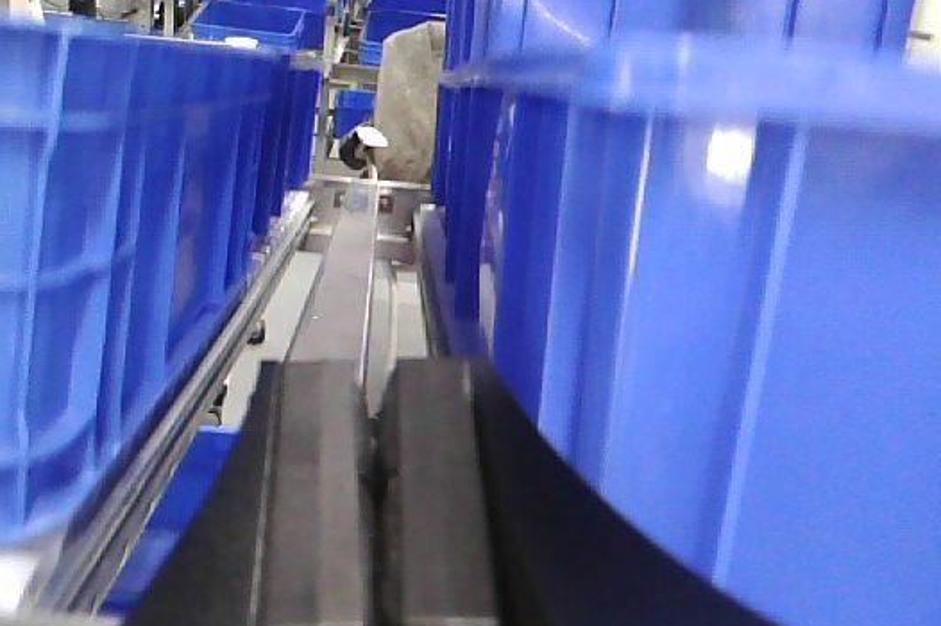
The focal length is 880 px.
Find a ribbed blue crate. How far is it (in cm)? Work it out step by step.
Position in the image: (29, 262)
Opposite edges: (4, 545), (58, 16)
Size in the image = sqrt((58 - 4)^2 + (545 - 16)^2) = 532 px
Physical size: about 16.1 cm
Depth = focal length * physical size / size in the image = 880 * 16.1 / 532 = 26.6 cm
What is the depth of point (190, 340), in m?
0.454
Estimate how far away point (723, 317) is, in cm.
21.3
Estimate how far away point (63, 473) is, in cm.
29.7
